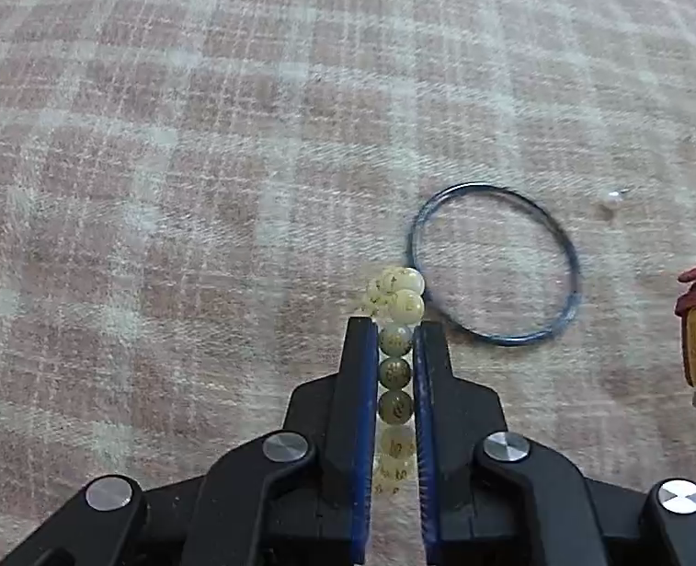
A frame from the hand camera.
Need the farther of point <232, 329> and point <316, 66> from the camera.
point <316, 66>

Find the depth of point <384, 151>. Measure in centimetres. No need to be exact.
about 22 cm

What's the depth of point <497, 65> in this frame in centimetres? No need to be exact.
about 25 cm

